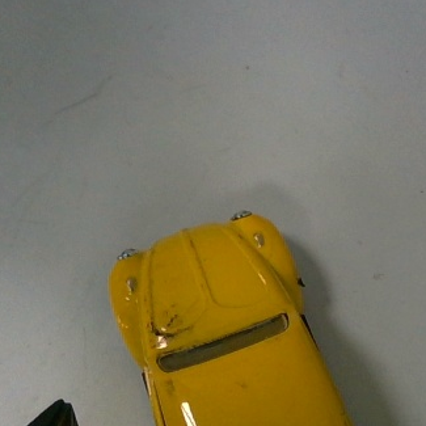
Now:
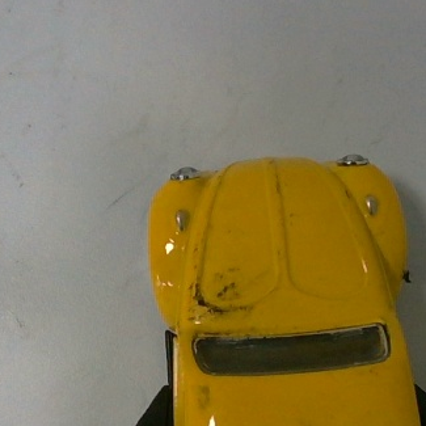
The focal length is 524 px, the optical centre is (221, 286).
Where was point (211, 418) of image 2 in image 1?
moved
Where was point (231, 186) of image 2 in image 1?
moved
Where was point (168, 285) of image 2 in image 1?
moved
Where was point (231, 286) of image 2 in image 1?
moved
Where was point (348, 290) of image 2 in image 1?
moved
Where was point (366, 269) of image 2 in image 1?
moved
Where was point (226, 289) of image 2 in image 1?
moved
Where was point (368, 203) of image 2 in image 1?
moved
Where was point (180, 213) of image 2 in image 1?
moved
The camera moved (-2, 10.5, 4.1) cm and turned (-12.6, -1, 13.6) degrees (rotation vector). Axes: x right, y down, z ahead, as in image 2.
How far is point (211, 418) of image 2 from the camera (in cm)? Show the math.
Same point in image 1: it moved, so can't triangulate
Estimated depth ≈ 7.5 cm
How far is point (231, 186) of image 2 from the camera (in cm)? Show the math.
Same point in image 1: it moved, so can't triangulate
Estimated depth ≈ 9.1 cm
